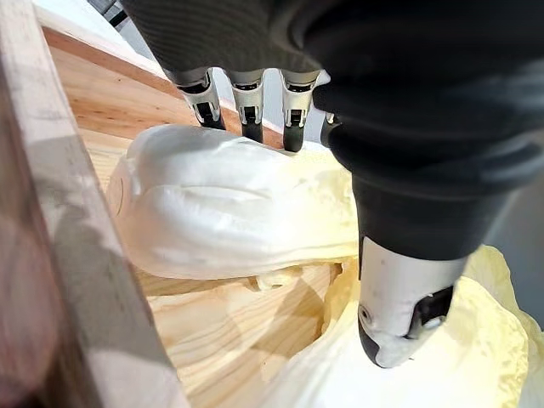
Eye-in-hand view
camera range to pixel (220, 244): 0.119 m
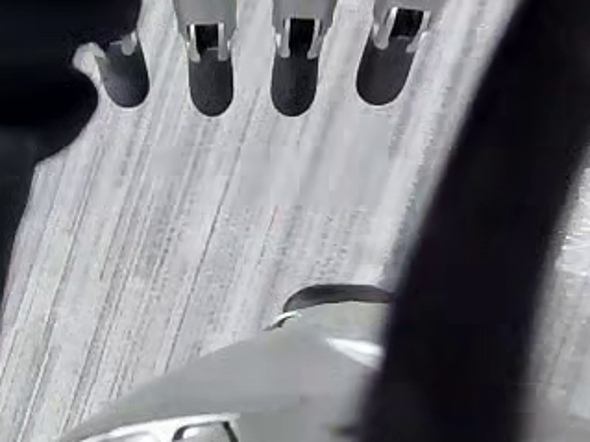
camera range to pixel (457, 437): 0.101 m
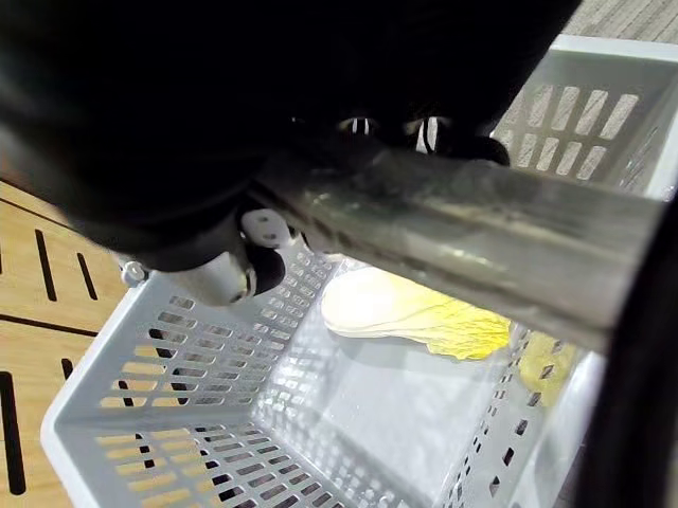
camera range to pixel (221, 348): 0.286 m
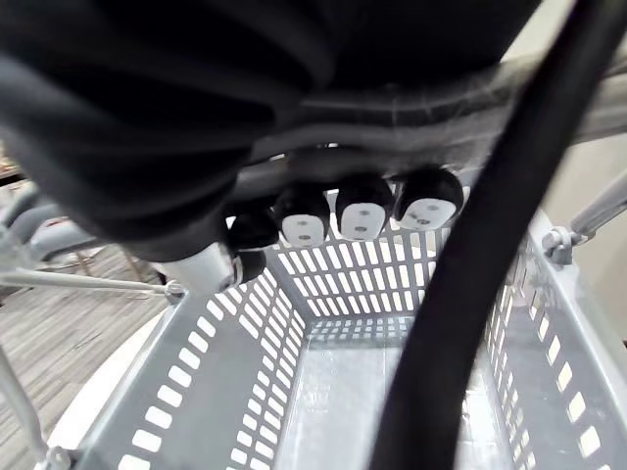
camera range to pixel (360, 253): 0.329 m
